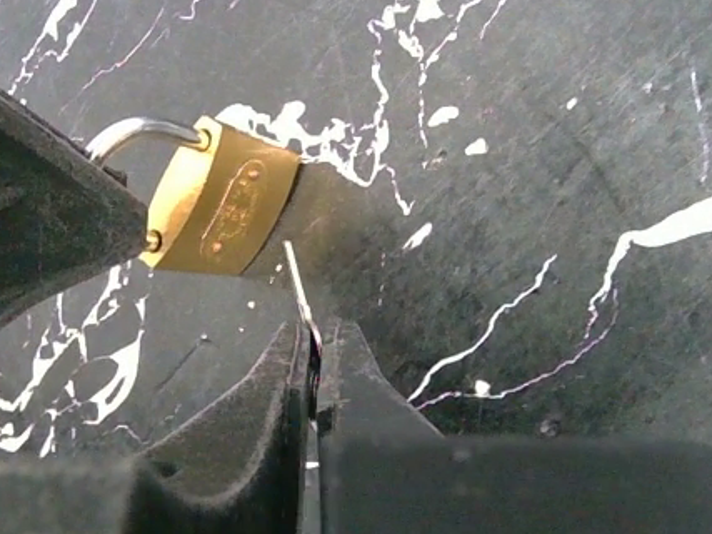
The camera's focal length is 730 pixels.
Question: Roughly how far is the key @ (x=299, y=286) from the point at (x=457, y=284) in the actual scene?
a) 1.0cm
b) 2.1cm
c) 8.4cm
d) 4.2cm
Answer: d) 4.2cm

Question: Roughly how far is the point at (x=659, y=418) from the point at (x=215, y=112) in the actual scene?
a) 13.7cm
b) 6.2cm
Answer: a) 13.7cm

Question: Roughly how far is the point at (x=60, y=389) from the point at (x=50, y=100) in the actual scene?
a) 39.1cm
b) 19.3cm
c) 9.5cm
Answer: c) 9.5cm

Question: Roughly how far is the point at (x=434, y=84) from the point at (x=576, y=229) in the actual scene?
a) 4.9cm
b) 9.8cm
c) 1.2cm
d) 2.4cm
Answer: a) 4.9cm

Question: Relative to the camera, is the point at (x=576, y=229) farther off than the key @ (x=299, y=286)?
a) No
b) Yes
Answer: a) No

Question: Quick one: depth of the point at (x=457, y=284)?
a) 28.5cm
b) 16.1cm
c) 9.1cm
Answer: b) 16.1cm

